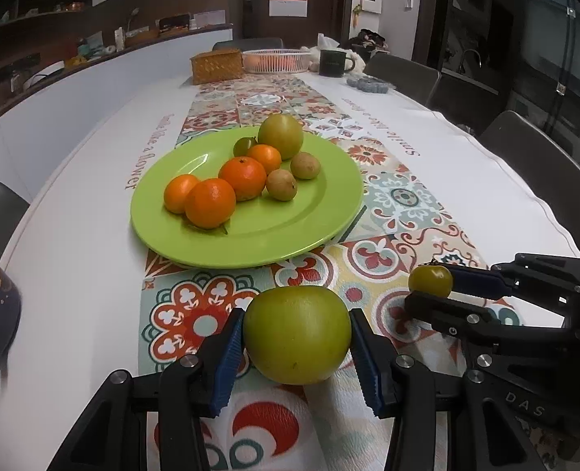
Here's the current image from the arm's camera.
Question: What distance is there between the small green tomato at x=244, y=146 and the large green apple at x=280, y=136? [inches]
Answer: They're about 1.5 inches apart.

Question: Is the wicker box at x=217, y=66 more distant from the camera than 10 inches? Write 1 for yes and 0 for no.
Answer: 1

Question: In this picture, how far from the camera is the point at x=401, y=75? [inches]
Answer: Looks like 25.1 inches.

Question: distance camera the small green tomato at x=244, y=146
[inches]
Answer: About 9.8 inches.

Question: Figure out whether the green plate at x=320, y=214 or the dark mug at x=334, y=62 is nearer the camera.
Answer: The green plate is closest.

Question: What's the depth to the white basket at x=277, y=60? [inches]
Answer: I'd estimate 26.3 inches.

